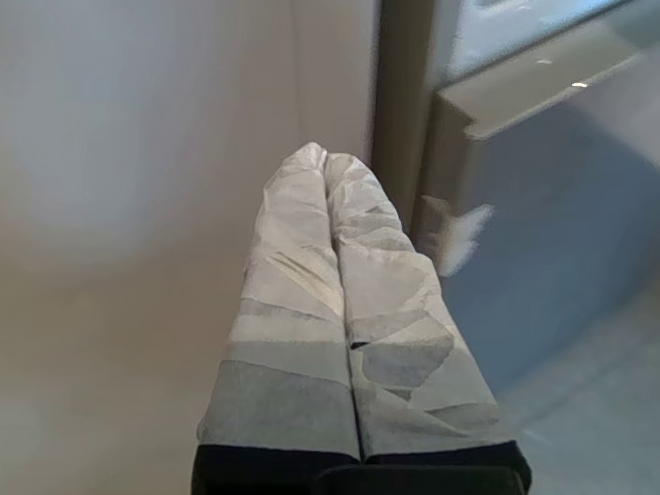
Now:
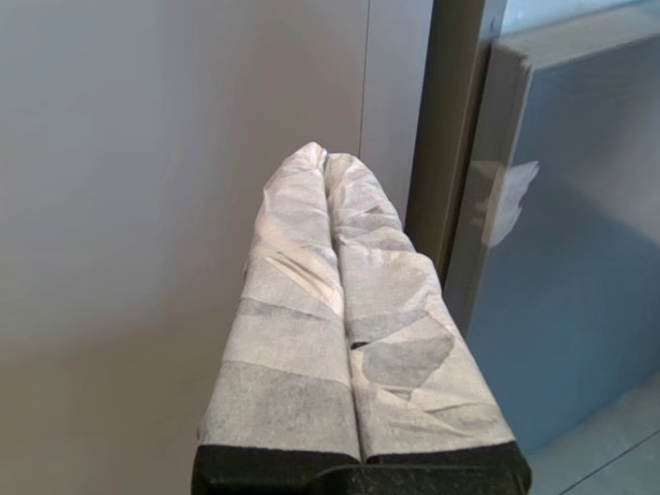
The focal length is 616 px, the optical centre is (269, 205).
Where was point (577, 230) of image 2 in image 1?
[538, 236]
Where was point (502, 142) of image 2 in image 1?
[453, 188]
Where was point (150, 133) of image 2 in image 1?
[73, 247]
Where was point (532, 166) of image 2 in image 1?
[483, 209]
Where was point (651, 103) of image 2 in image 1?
[616, 120]
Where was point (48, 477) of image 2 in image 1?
out of view
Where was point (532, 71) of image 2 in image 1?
[476, 140]
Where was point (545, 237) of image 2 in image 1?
[503, 252]
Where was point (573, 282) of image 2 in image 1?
[536, 272]
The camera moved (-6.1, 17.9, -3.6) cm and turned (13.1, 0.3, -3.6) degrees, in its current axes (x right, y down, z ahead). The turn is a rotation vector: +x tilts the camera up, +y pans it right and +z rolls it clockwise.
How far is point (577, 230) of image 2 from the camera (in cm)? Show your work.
Same point in image 1: (538, 236)
Lens distortion: small
With the camera's turn undone = (538, 236) rotated by (-13.1, -0.3, 3.6) degrees = (538, 399)
Shift in y = 399 - 230 = 169 px
Pixels from centre = 399 - 205 = 194 px
Depth = (focal length * move down - pixels from centre * move ahead) / shift = (616 * 17.9 - 194 * (-3.6)) / 169 = (11026.4 - (-698.4)) / 169 = 11724.8 / 169 = 69.4 cm
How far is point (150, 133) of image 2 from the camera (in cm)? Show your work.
Same point in image 1: (73, 247)
Lens distortion: small
With the camera's turn undone = (73, 247) rotated by (-13.1, -0.3, 3.6) degrees = (54, 380)
Shift in y = 380 - 133 = 247 px
Pixels from centre = 380 - 205 = 175 px
Depth = (focal length * move down - pixels from centre * move ahead) / shift = (616 * 17.9 - 175 * (-3.6)) / 247 = (11026.4 - (-630)) / 247 = 11656.4 / 247 = 47.2 cm
